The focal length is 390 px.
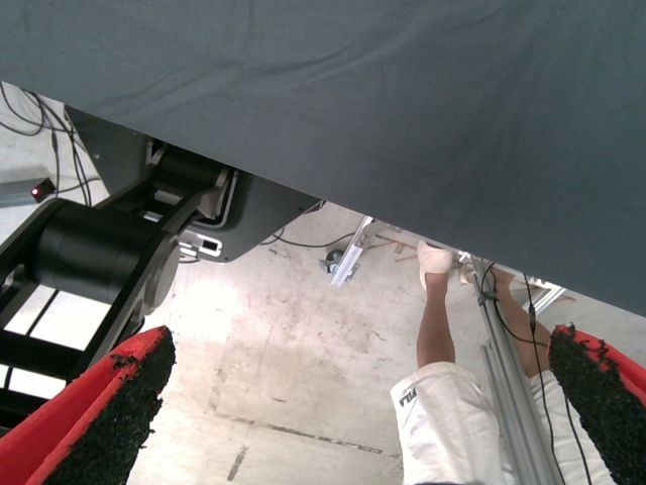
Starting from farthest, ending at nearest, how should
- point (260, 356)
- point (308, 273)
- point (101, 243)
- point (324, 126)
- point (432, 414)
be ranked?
point (260, 356), point (308, 273), point (432, 414), point (101, 243), point (324, 126)

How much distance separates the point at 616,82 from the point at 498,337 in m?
0.954

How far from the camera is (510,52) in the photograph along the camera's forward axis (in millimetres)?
209

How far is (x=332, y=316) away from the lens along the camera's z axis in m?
1.589

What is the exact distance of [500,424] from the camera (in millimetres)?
932

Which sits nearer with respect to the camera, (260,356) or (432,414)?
(432,414)

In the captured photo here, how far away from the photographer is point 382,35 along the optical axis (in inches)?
8.25

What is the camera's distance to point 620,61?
0.685 ft

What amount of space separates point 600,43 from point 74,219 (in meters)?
0.573

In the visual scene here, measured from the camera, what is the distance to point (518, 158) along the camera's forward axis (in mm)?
245

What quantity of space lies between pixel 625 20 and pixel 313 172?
18.7cm

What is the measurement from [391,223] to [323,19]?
0.139m

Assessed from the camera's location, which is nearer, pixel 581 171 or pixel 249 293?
pixel 581 171

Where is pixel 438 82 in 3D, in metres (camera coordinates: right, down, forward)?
(0.063, -0.089, 0.222)

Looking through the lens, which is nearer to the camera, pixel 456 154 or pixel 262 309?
pixel 456 154

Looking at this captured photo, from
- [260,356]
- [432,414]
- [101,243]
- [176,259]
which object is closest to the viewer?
[101,243]

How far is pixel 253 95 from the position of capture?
0.230m

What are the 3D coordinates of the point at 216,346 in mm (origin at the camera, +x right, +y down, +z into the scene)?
(-488, 472, 1675)

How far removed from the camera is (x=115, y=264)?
50.5 cm

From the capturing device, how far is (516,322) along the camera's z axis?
1.165 meters

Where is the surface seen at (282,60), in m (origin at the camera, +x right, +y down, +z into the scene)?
(-0.027, -0.100, 0.218)

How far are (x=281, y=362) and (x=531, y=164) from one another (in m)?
1.643

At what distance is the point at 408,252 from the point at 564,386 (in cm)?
135.4
